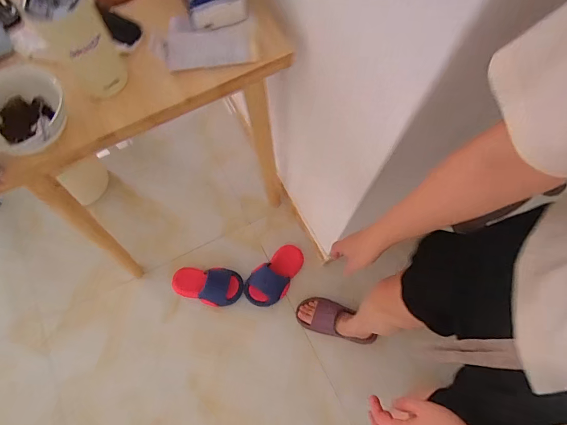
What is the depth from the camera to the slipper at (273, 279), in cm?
118.4
